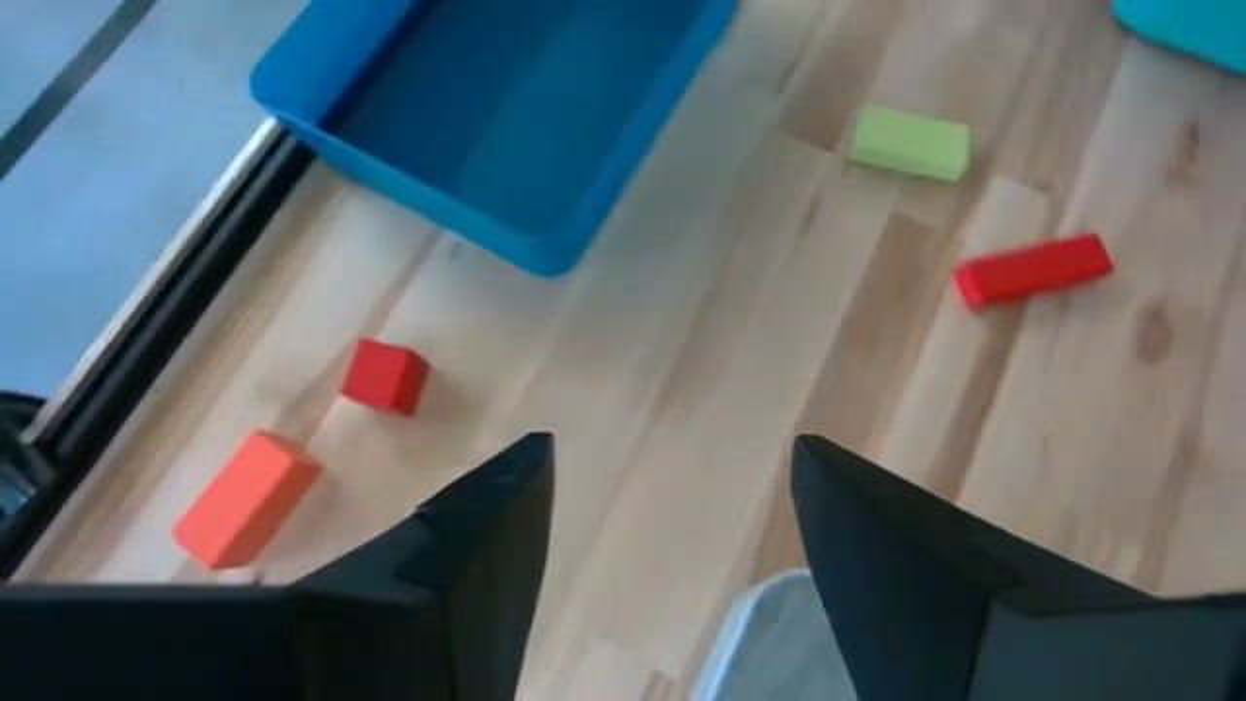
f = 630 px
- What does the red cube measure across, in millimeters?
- 38 millimetres
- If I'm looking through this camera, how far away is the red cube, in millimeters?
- 308 millimetres
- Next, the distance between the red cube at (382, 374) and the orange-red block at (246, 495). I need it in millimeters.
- 82 millimetres
